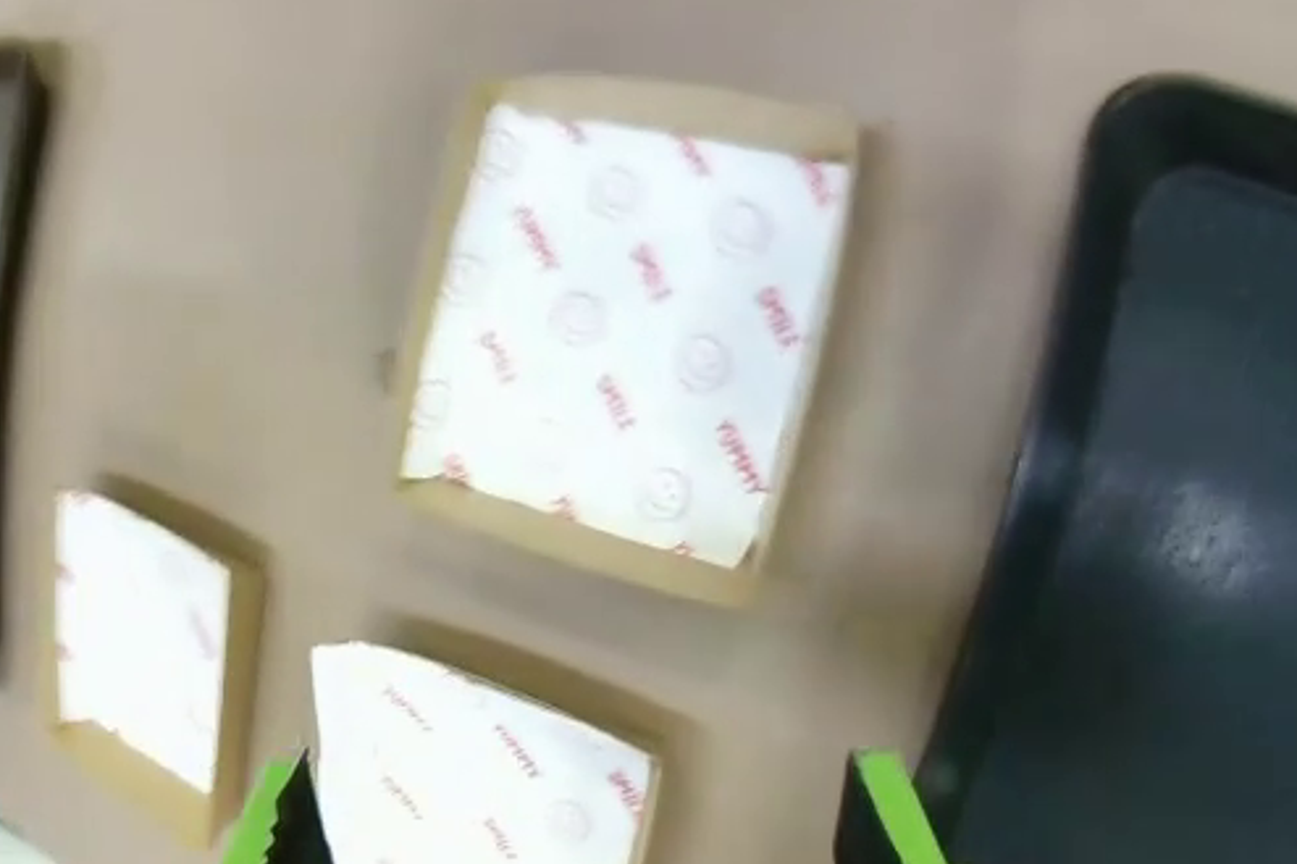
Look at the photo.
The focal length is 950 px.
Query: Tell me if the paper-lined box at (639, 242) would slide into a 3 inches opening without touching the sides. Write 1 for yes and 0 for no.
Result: 0
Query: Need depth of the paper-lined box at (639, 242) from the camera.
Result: 301 millimeters
